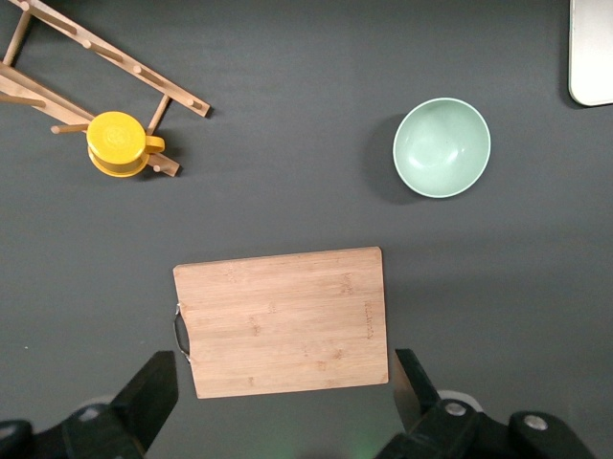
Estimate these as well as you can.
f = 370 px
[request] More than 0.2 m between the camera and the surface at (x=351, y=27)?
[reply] yes
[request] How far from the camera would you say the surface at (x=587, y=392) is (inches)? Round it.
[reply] approximately 25 in
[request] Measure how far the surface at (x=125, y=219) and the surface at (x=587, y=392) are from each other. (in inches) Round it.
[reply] approximately 33 in
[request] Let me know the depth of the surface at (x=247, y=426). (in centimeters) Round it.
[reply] approximately 66 cm
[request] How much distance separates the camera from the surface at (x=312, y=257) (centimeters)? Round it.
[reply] approximately 58 cm
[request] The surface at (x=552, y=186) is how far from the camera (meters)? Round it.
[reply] approximately 0.57 m
